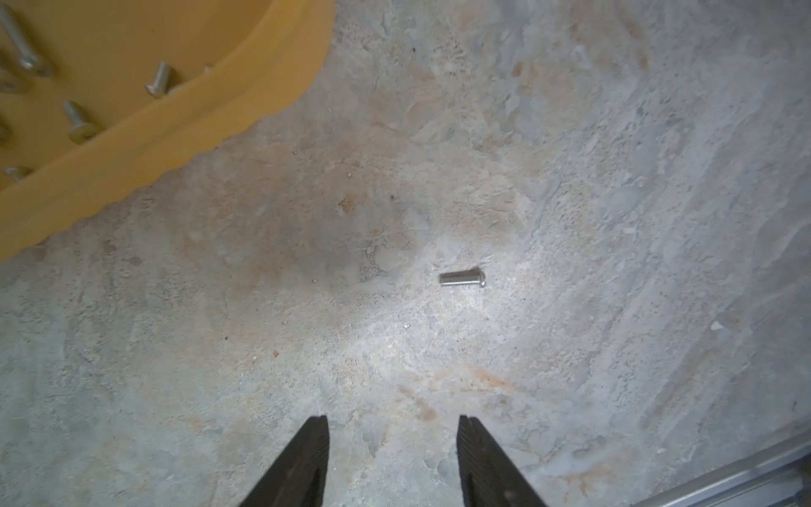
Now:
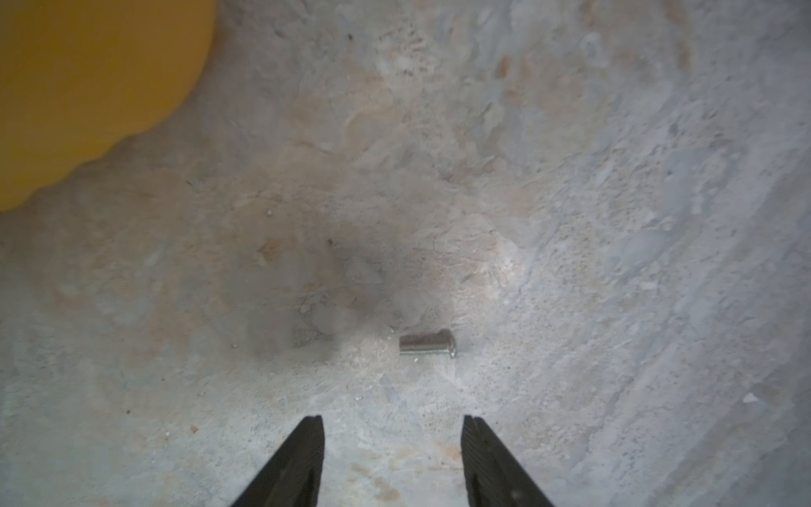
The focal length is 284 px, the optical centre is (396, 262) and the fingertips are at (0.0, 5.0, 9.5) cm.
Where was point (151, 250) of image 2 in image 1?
[260, 204]
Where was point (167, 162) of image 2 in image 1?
[280, 137]
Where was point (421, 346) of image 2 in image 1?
[457, 281]
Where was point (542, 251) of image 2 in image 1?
[548, 203]
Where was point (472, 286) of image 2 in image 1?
[496, 231]
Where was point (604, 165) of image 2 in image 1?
[591, 138]
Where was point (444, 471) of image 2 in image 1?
[473, 392]
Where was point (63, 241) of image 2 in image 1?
[197, 197]
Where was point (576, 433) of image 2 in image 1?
[579, 357]
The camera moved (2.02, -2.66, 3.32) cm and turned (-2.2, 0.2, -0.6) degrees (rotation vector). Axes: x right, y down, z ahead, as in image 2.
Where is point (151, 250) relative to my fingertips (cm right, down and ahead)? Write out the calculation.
In image 1: (260, 204)
Lens distortion: small
With the camera's turn undone = (260, 204) rotated by (2.2, -0.2, 0.6) degrees = (258, 191)
Disparity in x = 258 − 151 = 107 px
Pixels from centre = 258 − 396 = -138 px
Depth = (focal length × move right − pixels from centre × move ahead) / disparity = (284 × 2.02 − (-138) × 3.32) / 107 = (573.68 − (-458.16)) / 107 = 1031.84 / 107 = 9.6 cm
Right of the camera = (x − centre x) × depth / focal length = (151 − 396) × 9.6 / 284 = -8.3 cm
Down from the camera = (y − centre y) × depth / focal length = (250 − 262) × 9.6 / 284 = -0.4 cm
From the fingertips = (right, down, depth) − fingertips = (-8.3, -0.4, 9.6) − (0.0, 5.0, 9.5) = (-8.3, -5.4, 0.1) cm
If I closed now, would that point be between the fingertips? no
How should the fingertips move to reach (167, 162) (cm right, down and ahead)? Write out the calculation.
In image 1: (280, 137)
Lens distortion: small
With the camera's turn undone = (280, 137) rotated by (2.2, -0.2, 0.6) degrees = (278, 122)
Disparity in x = 278 − 167 = 111 px
Pixels from centre = 278 − 396 = -118 px
Depth = (focal length × move right − pixels from centre × move ahead) / disparity = (284 × 2.02 − (-118) × 3.32) / 111 = (573.68 − (-391.76)) / 111 = 965.44 / 111 = 8.7 cm
Right of the camera ≈ -7.0 cm
Down from the camera ≈ -2.9 cm
From the fingertips = (right, down, depth) − fingertips = (-7.0, -2.9, 8.7) − (0.0, 5.0, 9.5) = (-7.0, -7.9, -0.8) cm
If I closed now, would that point be between the fingertips? no
